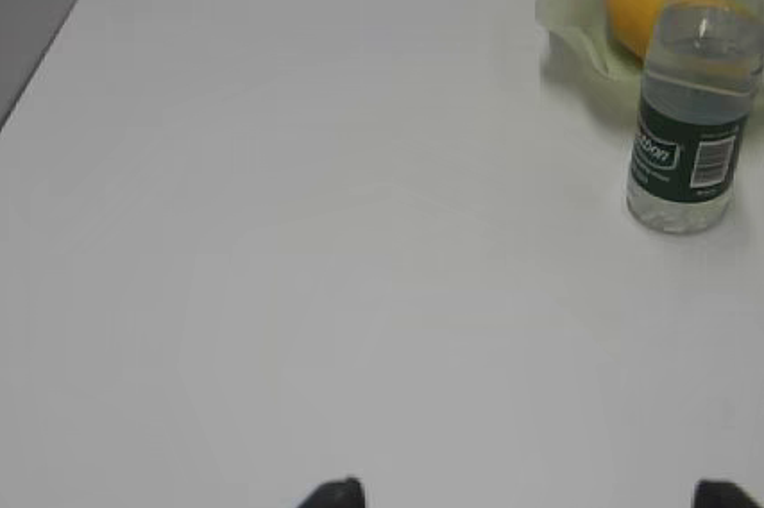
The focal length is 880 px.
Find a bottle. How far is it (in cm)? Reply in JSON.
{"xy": [707, 49], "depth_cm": 41.7}
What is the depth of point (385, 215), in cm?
50.5
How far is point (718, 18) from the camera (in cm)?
41.2
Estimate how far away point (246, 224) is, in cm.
49.9
